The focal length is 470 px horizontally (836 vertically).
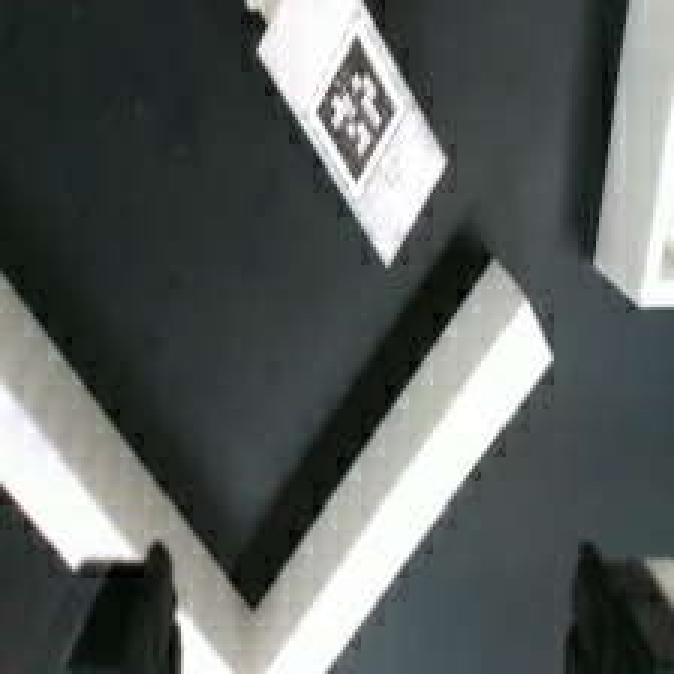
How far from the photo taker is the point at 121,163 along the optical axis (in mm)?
182

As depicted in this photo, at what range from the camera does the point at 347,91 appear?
0.522 ft

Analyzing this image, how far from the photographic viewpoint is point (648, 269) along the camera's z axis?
0.18 m

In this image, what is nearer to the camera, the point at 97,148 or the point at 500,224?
the point at 97,148

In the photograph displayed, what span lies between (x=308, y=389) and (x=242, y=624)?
71 millimetres

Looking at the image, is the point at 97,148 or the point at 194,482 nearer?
the point at 97,148

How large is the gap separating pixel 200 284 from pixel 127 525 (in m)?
0.06

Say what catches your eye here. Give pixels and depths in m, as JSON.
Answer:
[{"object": "tagged leg", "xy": [362, 109], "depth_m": 0.161}]

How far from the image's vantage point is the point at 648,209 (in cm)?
18.4

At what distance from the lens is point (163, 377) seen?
0.665 ft

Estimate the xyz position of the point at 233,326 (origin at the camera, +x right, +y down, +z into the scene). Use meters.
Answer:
(-0.046, -0.001, 0.202)

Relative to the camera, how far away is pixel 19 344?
0.590ft

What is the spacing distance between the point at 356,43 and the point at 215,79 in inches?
2.28

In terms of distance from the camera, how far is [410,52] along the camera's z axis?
0.19 meters

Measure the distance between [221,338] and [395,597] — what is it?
0.12m

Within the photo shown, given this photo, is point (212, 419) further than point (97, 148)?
Yes

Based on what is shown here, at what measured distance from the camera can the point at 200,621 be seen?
0.20m

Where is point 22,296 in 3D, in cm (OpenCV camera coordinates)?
(-12.6, -0.8, 18.8)
